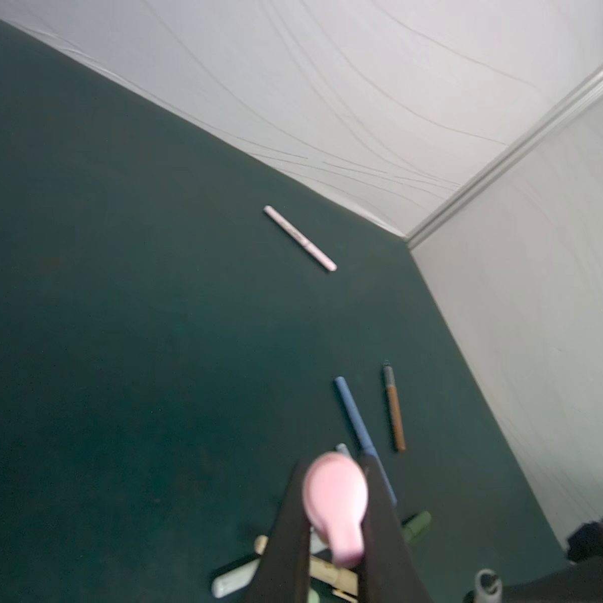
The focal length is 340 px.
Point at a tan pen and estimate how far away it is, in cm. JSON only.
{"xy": [388, 369], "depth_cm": 49.6}
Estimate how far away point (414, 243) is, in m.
0.919
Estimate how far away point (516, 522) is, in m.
0.520
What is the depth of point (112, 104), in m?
0.412
